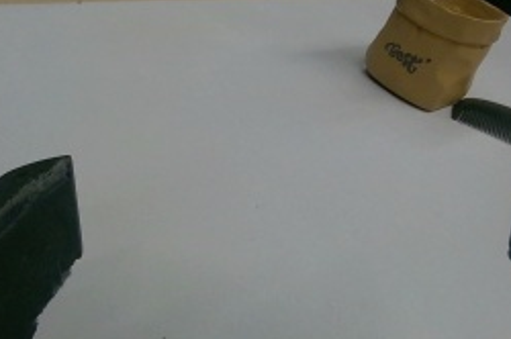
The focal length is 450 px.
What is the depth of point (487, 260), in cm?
23.1
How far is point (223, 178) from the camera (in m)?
0.236
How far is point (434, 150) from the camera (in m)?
0.304
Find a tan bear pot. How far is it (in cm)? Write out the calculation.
Pixel: (428, 47)
Edge pixels: (389, 19), (476, 68)
Apparent size = √((476 - 389)² + (68 - 19)²) = 100 px
Actual size ≈ 7.4 cm
Distance from the camera = focal length × actual size / apparent size = 450 × 7.4 / 100 = 33.3 cm
